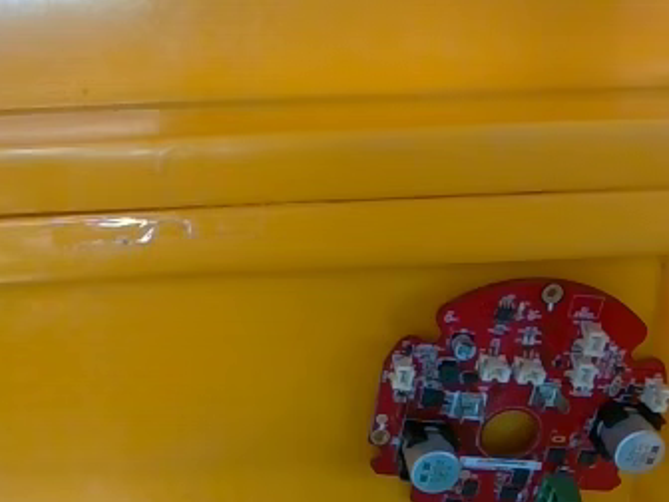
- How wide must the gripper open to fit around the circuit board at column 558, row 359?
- My estimate is 8.5 cm.
